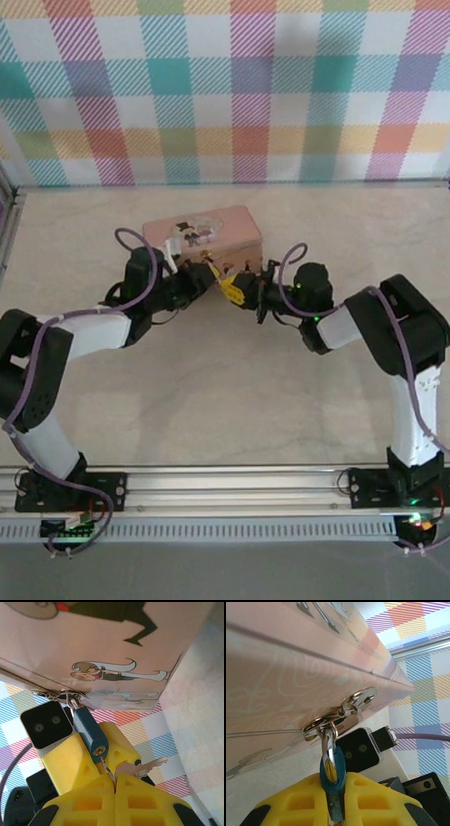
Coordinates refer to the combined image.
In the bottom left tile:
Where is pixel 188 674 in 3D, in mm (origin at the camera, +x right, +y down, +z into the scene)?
(110, -57, 261)

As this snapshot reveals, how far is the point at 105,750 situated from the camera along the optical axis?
101 millimetres

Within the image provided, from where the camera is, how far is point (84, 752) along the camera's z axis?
0.319 ft

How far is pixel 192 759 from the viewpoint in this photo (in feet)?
1.436

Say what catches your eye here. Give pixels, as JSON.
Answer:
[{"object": "key", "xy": [149, 764]}]

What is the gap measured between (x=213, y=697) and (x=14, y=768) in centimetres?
77.2

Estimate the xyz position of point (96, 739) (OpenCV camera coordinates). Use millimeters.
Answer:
(-8, 13, 92)

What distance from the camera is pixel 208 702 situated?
0.756 feet

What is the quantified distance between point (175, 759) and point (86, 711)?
65.6 centimetres

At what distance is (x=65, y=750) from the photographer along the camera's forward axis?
104 millimetres

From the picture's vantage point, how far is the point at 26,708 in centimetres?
70.6

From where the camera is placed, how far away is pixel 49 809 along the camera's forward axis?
6.1cm

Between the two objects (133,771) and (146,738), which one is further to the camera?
(146,738)

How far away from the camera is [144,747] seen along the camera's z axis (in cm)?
68.7

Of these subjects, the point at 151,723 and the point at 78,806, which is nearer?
the point at 78,806

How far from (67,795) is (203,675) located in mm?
210

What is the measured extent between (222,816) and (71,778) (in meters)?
0.402

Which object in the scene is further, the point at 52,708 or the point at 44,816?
the point at 52,708
